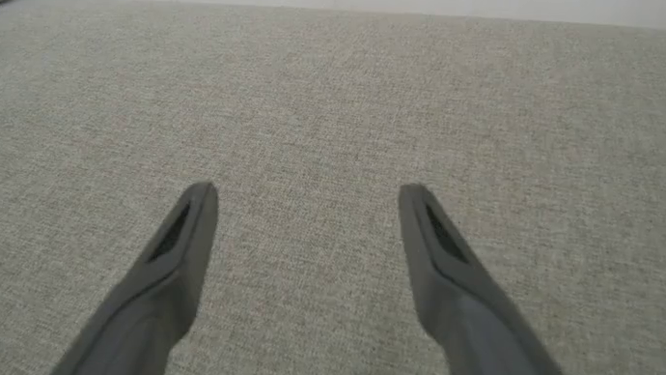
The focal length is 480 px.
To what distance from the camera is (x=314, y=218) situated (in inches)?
7.43

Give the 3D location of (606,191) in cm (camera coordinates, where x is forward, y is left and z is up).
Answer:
(19.2, -10.7, -0.1)

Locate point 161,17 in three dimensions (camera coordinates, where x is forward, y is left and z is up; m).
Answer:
(0.371, 0.141, 0.139)

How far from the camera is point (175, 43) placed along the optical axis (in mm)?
319

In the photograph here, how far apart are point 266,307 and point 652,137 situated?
0.598 ft

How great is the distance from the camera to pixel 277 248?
180 millimetres

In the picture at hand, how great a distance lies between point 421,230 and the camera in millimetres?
97

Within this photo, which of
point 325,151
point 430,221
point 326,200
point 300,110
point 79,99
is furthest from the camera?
point 79,99

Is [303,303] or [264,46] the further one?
[264,46]

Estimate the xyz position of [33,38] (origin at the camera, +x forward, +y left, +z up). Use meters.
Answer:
(0.348, 0.234, 0.116)

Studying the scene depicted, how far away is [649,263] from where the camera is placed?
0.168 metres

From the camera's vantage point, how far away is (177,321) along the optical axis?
0.275 ft

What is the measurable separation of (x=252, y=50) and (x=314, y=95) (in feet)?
0.249

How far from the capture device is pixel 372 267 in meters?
0.173

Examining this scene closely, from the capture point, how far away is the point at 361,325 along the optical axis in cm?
15.8

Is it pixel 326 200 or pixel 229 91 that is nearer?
pixel 326 200

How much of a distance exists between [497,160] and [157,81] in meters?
0.194

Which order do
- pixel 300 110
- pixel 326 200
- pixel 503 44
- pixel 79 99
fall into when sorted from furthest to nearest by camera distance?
pixel 503 44 → pixel 79 99 → pixel 300 110 → pixel 326 200

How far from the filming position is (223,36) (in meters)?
0.325

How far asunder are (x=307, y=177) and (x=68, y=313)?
10.3 cm

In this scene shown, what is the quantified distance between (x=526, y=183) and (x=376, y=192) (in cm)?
6.0

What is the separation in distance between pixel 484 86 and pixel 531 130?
44 mm

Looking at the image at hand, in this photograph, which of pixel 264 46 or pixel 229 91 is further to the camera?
pixel 264 46
